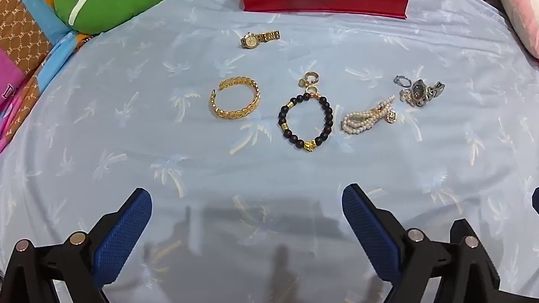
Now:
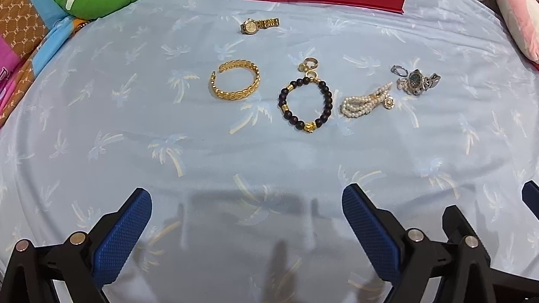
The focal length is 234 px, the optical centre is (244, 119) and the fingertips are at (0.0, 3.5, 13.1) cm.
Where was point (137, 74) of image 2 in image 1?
[140, 92]
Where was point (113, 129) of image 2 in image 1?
[116, 148]
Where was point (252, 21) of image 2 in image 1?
[252, 35]
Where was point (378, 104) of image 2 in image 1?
[379, 119]
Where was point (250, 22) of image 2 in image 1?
[251, 36]
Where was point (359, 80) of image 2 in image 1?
[360, 94]
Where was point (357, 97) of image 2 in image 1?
[358, 113]
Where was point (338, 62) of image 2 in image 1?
[339, 75]
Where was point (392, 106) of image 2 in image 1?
[394, 120]
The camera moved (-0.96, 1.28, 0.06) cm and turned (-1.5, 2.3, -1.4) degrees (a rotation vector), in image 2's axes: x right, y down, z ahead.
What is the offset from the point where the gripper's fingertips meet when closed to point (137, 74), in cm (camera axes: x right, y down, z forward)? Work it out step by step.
Same point in image 1: (140, 92)
Lens distortion: small
Without the rotation = (140, 92) rotated by (1.5, -2.3, 1.4) degrees = (129, 82)
Parallax in x = 129 - 137 = -8 px, too small to triangulate
Depth: about 30.5 cm
Right of the camera: about -15.2 cm
Down from the camera: about -6.4 cm
From the fingertips = (right, down, depth) - fingertips = (-15.2, -6.4, 30.5) - (0.0, 3.5, 13.1) = (-15.2, -9.9, 17.4) cm
Between the fingers? no
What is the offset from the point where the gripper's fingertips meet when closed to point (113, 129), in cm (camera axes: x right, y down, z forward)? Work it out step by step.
Same point in image 1: (116, 148)
Lens distortion: too large to triangulate
Depth: about 24.5 cm
Right of the camera: about -15.5 cm
Down from the camera: about 1.2 cm
From the fingertips = (right, down, depth) - fingertips = (-15.5, 1.2, 24.5) - (0.0, 3.5, 13.1) = (-15.5, -2.3, 11.4) cm
Between the fingers? no
